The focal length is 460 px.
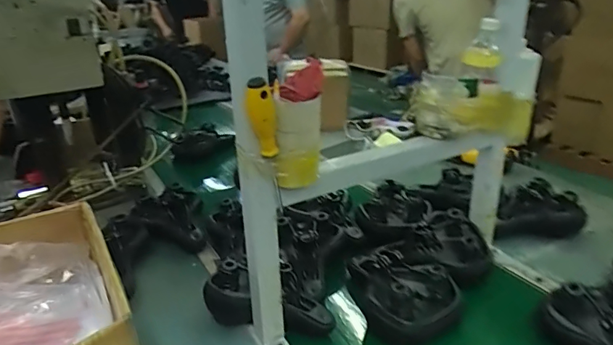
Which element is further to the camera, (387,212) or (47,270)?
(387,212)

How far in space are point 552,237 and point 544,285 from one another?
19.9cm

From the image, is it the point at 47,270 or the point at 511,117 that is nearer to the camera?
the point at 47,270

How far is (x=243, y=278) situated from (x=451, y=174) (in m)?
0.600

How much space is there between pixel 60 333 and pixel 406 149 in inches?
26.49

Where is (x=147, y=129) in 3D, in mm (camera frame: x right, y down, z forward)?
(-436, -119, 1253)

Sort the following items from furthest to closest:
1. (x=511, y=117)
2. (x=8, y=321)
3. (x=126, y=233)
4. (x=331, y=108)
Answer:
(x=331, y=108), (x=126, y=233), (x=511, y=117), (x=8, y=321)

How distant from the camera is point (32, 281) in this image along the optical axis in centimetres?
79.3

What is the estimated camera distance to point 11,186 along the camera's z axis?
1293mm

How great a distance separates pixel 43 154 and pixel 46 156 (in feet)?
0.034

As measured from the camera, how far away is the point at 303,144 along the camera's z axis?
65.9cm

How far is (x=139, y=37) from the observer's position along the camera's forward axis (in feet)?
7.169

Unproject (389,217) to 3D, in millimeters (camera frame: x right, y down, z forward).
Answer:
(198, 107, 1093)

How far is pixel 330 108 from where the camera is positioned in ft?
5.385

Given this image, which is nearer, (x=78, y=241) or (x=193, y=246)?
(x=78, y=241)

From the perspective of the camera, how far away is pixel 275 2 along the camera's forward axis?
6.827 ft

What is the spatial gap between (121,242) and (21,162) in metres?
0.602

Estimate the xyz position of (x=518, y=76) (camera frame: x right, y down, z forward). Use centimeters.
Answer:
(39.1, -17.6, 84.0)

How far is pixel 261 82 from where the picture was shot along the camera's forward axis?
591 millimetres

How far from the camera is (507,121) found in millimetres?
881

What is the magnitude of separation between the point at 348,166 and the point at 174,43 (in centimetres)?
151.6

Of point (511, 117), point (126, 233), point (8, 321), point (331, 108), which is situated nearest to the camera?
point (8, 321)

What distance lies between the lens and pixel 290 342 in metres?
0.819
